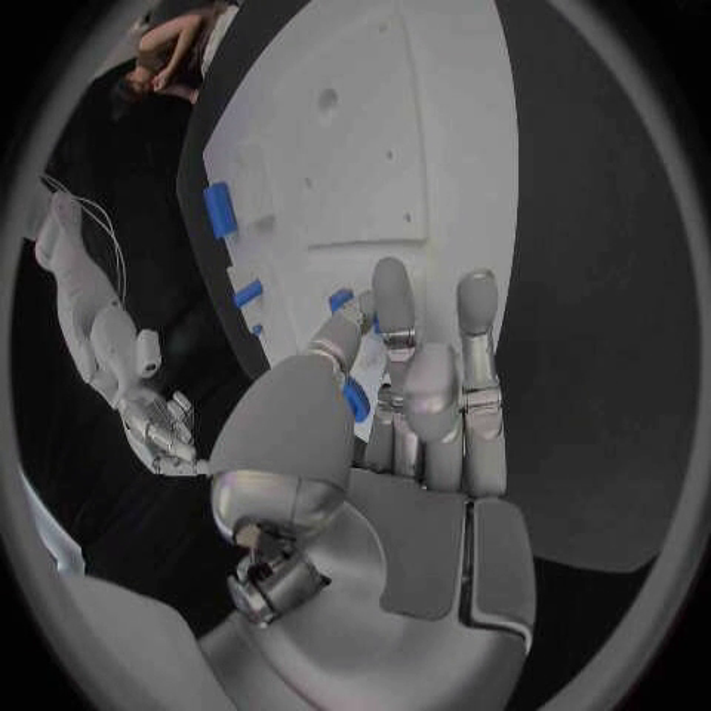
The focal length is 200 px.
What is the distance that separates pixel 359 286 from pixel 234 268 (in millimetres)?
220

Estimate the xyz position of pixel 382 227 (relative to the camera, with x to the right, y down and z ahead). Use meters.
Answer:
(0.016, -0.068, 0.122)

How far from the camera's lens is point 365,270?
14.8cm

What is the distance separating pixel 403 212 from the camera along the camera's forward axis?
0.110 m

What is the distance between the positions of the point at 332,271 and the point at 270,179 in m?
0.099

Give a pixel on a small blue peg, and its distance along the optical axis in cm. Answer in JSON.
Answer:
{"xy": [356, 397], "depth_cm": 21.6}

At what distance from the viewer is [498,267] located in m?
0.094

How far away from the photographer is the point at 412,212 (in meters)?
0.107

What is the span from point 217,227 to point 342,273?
0.181 m

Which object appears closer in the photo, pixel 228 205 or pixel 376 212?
pixel 376 212

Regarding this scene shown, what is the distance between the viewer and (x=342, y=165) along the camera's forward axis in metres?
0.113

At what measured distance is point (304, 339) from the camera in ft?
0.800

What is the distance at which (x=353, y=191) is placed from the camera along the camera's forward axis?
12.0 centimetres

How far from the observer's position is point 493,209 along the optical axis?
0.081 metres

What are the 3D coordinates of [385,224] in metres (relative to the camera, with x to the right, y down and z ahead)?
(0.017, -0.069, 0.120)

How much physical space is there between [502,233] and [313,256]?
0.149 meters

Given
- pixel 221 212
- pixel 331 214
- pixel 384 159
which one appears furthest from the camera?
pixel 221 212

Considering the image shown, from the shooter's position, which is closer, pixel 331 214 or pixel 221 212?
pixel 331 214
